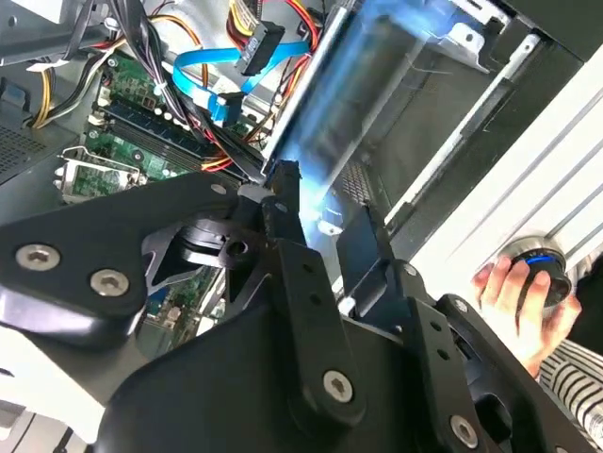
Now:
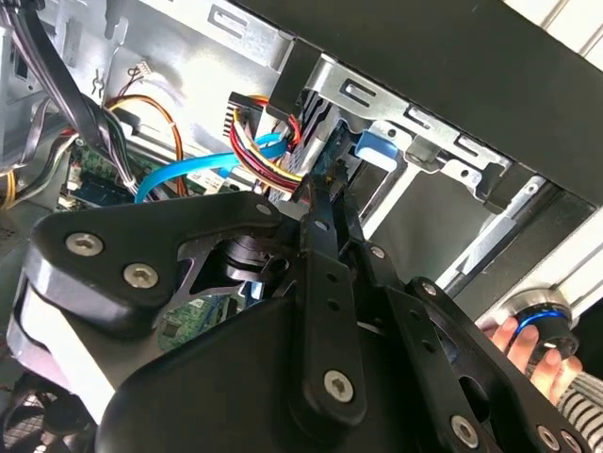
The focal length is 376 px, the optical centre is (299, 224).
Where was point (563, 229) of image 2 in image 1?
[555, 86]
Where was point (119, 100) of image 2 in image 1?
[153, 18]
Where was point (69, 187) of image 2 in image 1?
[99, 103]
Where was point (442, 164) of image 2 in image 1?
[449, 28]
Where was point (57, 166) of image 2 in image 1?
[88, 87]
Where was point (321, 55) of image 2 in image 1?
out of view
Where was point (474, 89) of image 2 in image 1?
out of view
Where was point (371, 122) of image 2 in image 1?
out of view
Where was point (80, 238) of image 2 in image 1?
on the gripper
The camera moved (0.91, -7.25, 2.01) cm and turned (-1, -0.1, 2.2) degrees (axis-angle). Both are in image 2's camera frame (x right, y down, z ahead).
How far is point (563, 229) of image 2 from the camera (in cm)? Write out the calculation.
In image 1: (555, 86)
Lens distortion: small
Corrected for the turn = (555, 86) rotated by (1, 0.1, -2.2) degrees = (552, 68)
Disparity in y = 68 - 229 = -161 px
Pixels from centre = 68 - 224 = -156 px
Depth = (focal length · move down - pixels from centre · move ahead) / disparity = (376 · (-7.25) - (-156) · 2.01) / (-161) = (-2726 - (-313.56)) / (-161) = -2412.44 / (-161) = 15.0 cm
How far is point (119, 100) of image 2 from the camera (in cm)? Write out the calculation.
In image 1: (153, 18)
Lens distortion: small
Corrected for the turn = (153, 18) rotated by (1, 0.1, -2.2) degrees = (144, 15)
Disparity in y = 15 - 100 = -85 px
Pixels from centre = 15 - 224 = -209 px
Depth = (focal length · move down - pixels from centre · move ahead) / disparity = (376 · (-7.25) - (-209) · 2.01) / (-85) = (-2726 - (-420.09)) / (-85) = -2305.91 / (-85) = 27.1 cm
